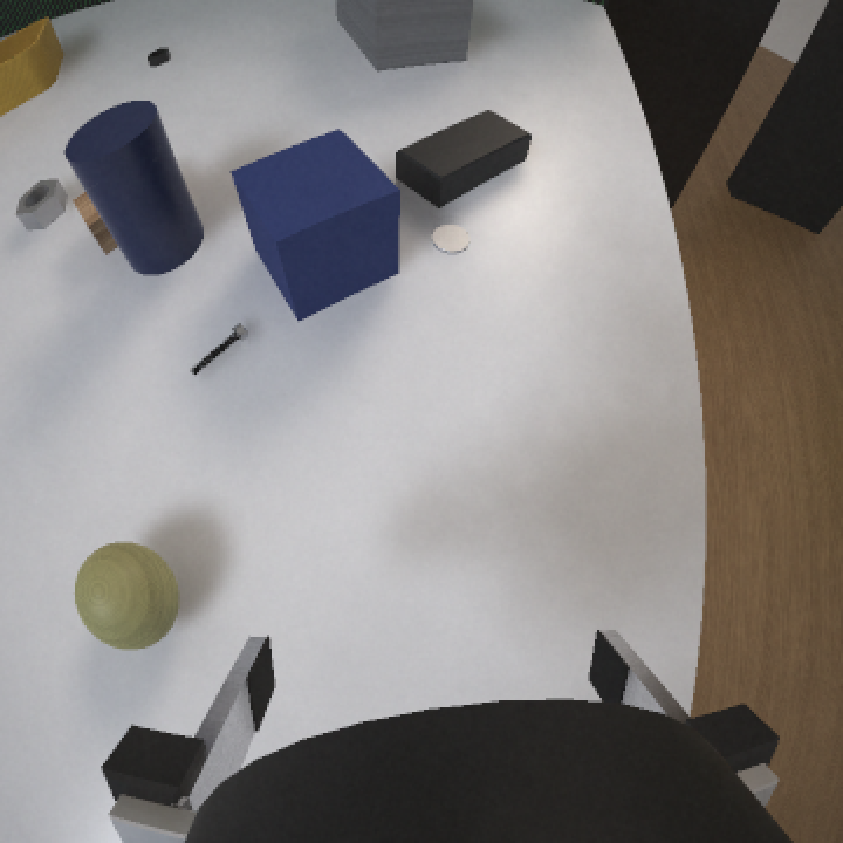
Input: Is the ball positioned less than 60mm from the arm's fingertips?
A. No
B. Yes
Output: A
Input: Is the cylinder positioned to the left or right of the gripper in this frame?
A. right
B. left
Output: B
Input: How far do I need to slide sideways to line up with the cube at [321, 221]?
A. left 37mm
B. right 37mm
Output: A
